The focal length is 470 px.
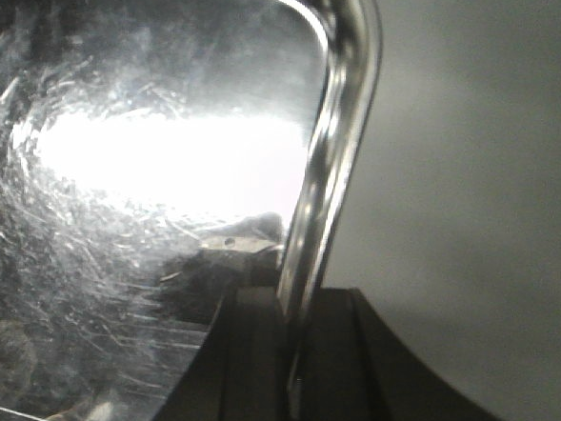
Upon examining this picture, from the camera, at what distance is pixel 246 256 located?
13.9 centimetres

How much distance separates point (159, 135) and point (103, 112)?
0.058 feet

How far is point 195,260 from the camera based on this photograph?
141mm

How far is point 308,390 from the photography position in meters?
0.083

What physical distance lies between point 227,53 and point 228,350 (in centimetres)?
8.4

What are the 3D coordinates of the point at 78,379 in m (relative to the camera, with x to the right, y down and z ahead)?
(-0.062, 0.052, 0.150)

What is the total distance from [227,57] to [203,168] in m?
0.032

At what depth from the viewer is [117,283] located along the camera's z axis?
0.144 meters

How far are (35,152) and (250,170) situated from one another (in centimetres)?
6.4

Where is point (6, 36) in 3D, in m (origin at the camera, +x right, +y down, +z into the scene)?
(-0.080, -0.051, 0.139)

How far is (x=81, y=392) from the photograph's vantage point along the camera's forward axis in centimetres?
15.0

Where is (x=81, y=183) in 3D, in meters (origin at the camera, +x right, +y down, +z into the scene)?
(-0.059, -0.008, 0.141)

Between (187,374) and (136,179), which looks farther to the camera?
(136,179)

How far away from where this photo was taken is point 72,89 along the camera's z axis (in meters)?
0.138

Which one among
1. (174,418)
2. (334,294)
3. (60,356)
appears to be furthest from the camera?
(60,356)

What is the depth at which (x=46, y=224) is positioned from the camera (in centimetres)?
14.4

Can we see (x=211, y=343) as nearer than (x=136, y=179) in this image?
Yes

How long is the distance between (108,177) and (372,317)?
0.289 ft

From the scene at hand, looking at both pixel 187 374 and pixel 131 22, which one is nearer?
pixel 187 374

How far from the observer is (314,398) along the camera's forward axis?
0.081m

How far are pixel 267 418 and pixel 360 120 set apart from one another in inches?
4.01

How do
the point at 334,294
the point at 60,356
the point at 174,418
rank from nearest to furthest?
the point at 174,418
the point at 334,294
the point at 60,356

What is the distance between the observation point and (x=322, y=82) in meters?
0.132
